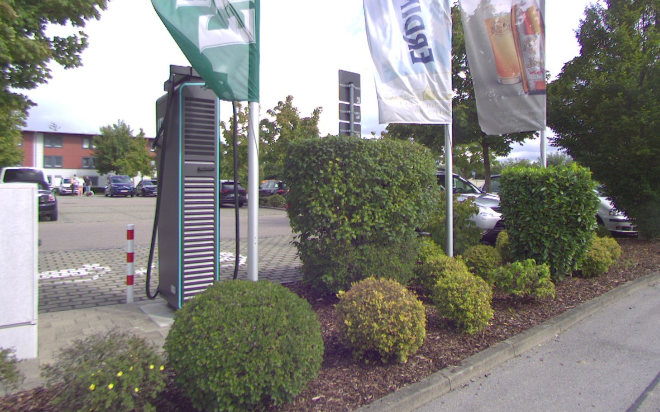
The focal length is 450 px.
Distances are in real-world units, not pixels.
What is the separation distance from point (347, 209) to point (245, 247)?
5.50 metres

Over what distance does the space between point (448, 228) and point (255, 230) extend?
12.9ft

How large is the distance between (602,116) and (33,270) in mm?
10863

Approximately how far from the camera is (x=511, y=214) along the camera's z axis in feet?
20.1

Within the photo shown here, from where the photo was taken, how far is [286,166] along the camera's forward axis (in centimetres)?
476

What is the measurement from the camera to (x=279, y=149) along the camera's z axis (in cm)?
2380

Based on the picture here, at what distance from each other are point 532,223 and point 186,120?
14.6ft

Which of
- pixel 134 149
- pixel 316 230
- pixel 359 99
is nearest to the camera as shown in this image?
pixel 316 230

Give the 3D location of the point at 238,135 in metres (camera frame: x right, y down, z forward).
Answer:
(-5.37, -3.95, 26.02)

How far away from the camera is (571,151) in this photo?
10.6 meters

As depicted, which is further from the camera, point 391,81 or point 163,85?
point 391,81

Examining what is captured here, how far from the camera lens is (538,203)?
5.86 meters

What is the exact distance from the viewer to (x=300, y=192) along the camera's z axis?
4.68 metres

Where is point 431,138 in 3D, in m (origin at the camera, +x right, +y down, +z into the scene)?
(2.98, -1.91, 13.20)

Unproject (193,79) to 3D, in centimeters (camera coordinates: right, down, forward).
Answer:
(-129, -115, 416)

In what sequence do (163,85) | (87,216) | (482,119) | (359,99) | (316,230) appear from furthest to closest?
1. (87,216)
2. (482,119)
3. (359,99)
4. (316,230)
5. (163,85)

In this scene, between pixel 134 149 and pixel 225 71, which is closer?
pixel 225 71

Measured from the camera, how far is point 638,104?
9417 millimetres

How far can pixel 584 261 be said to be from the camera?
6.33 meters

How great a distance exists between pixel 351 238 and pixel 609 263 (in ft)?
13.6

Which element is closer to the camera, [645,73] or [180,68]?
[180,68]

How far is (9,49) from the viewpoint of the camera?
6.02m

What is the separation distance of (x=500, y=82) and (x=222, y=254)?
5.92 meters
